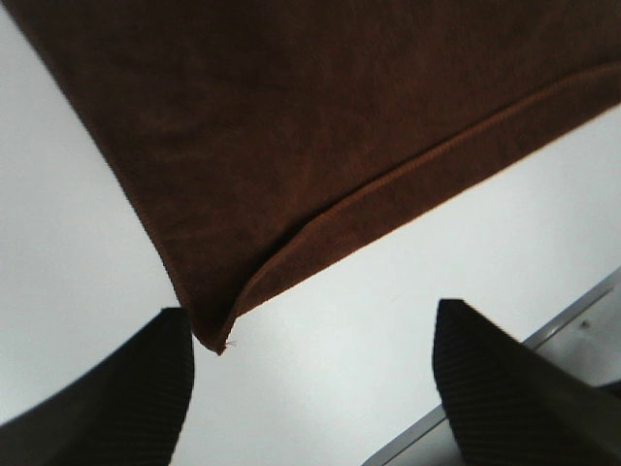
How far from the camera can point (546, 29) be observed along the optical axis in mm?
287

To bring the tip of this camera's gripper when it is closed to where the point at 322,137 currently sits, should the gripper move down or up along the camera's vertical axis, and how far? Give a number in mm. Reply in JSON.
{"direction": "up", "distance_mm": 74}

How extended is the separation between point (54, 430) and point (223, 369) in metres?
0.24

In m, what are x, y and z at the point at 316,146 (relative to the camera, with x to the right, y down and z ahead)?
(0.005, -0.037, 0.272)

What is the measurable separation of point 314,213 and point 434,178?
0.08 meters

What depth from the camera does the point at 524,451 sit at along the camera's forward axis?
77 millimetres

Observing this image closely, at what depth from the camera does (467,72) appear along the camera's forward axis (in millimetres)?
282

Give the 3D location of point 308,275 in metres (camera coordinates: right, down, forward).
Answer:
(0.000, 0.038, 0.288)

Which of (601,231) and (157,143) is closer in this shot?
(157,143)

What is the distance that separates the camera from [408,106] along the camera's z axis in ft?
0.91

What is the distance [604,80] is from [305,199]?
0.20m

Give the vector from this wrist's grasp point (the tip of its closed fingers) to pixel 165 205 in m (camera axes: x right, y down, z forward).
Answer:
(-0.078, -0.035, 0.142)

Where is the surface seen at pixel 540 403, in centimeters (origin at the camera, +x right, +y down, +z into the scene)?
(3.6, 2.9, 7.4)

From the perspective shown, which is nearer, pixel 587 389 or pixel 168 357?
pixel 587 389

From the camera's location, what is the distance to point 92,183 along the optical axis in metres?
0.26

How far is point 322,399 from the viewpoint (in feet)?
1.04

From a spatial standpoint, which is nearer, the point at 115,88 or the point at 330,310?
the point at 115,88

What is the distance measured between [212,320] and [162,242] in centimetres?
5.5

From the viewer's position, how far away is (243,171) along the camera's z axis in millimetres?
267

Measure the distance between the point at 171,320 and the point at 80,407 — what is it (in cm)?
3.2

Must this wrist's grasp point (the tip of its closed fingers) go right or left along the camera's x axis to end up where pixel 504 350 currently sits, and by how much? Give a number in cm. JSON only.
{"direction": "right", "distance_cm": 3.7}

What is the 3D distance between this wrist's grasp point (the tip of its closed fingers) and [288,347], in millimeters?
190

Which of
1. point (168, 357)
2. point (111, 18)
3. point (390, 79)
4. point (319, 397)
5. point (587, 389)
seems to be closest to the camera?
point (587, 389)

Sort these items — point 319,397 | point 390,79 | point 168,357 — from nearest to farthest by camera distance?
point 168,357 < point 390,79 < point 319,397

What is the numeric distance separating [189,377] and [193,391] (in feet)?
0.66

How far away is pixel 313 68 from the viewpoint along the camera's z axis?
26.1 cm

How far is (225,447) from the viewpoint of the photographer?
1.020 ft
